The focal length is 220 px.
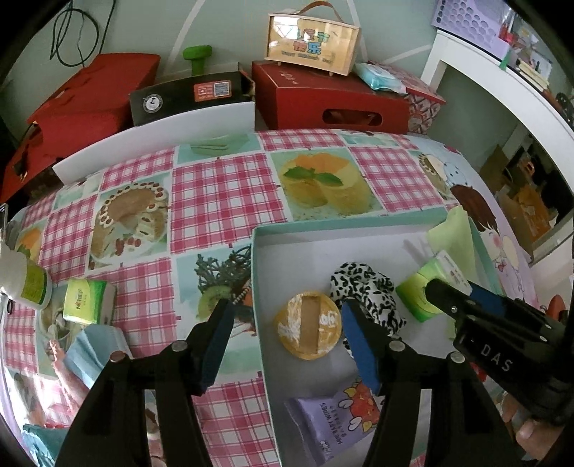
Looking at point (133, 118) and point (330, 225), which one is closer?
point (330, 225)

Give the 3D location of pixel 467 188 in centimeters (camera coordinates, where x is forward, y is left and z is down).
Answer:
(29.6, -33.7, -11.0)

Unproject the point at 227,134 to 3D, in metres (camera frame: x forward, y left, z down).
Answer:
(0.317, 0.096, -0.184)

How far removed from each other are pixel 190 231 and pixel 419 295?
0.750 feet

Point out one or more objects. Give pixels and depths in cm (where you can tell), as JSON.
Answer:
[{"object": "black box", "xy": [190, 97], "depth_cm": 25.6}, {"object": "light green cloth", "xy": [452, 237], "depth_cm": 21.5}, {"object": "round yellow sponge", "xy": [307, 325], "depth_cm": 15.6}, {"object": "blue pack", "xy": [95, 352]}, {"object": "white bottle", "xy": [25, 284]}, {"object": "black-and-white spotted scrunchie", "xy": [366, 287], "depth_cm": 15.9}]

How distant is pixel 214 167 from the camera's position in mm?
253

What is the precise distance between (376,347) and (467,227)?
0.802ft

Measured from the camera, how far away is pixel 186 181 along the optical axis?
0.240m

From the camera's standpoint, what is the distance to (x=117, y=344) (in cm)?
13.3

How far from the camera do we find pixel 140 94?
21.4 centimetres

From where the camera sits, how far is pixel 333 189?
255 mm

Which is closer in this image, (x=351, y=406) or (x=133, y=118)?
(x=351, y=406)

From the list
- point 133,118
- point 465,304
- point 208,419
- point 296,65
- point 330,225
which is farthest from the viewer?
point 296,65

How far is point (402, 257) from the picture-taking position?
0.216 m

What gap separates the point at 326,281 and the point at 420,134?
0.647 m

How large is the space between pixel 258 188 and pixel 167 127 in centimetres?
19.7

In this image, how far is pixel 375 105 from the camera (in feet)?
1.237

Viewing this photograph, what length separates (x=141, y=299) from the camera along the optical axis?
0.174 m
